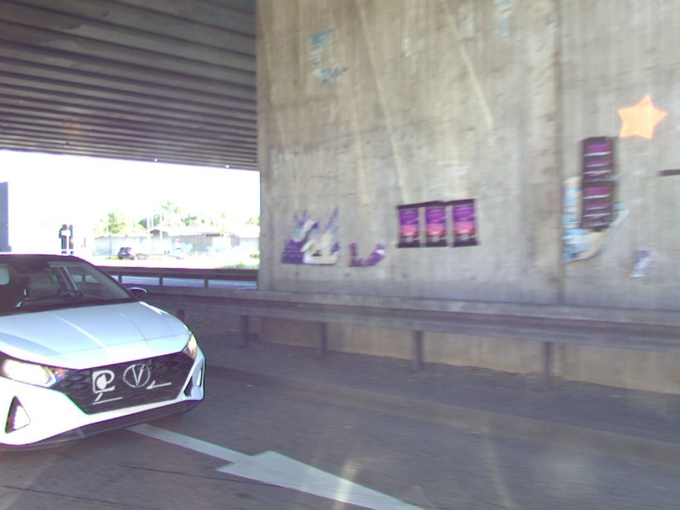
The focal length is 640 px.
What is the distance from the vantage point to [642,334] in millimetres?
4674

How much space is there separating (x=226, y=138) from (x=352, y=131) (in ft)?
47.5

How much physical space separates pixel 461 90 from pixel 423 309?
89.6 inches

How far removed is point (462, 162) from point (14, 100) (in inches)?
531

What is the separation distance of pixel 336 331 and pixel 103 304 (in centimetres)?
288

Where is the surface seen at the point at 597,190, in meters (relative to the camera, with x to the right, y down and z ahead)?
(2.30, -0.56, 5.74)

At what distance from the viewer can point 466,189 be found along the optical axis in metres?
6.58

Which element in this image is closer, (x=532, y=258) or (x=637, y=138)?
(x=637, y=138)

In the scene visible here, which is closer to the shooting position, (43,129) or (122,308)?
(122,308)

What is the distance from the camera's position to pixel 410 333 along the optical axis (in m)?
7.04

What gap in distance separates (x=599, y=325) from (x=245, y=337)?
5.29 metres

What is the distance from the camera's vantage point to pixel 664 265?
542 cm

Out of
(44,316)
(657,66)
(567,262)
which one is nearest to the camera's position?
(44,316)

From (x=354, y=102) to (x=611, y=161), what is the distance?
3.02m

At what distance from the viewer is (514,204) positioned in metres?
6.26

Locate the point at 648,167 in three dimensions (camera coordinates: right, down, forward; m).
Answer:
(2.62, -0.72, 5.46)

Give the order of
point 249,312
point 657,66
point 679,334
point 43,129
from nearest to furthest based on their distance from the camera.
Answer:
1. point 679,334
2. point 657,66
3. point 249,312
4. point 43,129

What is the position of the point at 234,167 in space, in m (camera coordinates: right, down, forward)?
(-4.70, -3.81, 28.61)

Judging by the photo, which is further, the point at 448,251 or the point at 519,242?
the point at 448,251

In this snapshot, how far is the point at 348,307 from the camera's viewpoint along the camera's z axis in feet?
21.6

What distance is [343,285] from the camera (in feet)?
25.2

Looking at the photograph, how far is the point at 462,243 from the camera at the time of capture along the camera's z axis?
661cm

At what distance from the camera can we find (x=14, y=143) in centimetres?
2167
